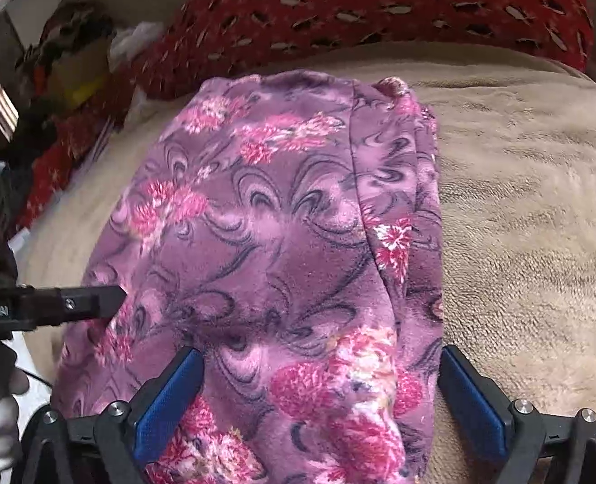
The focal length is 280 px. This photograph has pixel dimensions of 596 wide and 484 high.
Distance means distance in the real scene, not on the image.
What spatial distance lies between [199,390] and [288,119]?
0.161 metres

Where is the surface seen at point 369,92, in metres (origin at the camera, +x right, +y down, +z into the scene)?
(0.049, -0.109, 0.176)

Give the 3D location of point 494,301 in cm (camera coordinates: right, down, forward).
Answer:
(8.1, 2.3, 9.3)

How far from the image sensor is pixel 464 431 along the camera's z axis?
0.064 metres

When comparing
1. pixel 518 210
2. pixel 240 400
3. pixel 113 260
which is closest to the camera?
pixel 240 400

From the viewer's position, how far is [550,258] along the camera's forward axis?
90 millimetres

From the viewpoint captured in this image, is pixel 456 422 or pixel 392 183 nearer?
pixel 456 422

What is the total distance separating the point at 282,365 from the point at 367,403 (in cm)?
3.3

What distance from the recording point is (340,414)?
6.7cm

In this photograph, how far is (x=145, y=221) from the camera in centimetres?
16.7

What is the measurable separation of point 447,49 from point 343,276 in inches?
14.91

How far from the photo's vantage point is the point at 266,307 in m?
0.101

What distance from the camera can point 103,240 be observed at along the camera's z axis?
166mm

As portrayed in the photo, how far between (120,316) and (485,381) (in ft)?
0.555

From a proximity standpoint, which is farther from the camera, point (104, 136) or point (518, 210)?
point (104, 136)

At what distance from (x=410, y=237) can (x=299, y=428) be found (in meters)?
0.080

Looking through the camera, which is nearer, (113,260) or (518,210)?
(518,210)

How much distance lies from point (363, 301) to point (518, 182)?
12.3cm

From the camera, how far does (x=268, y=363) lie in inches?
3.52

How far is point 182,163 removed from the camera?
18.6cm

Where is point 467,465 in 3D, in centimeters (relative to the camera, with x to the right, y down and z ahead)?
(5.8, 7.7, 5.9)

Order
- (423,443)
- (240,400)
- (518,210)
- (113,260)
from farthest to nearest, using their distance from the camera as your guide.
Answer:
(113,260)
(518,210)
(240,400)
(423,443)

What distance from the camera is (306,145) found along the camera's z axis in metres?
0.147
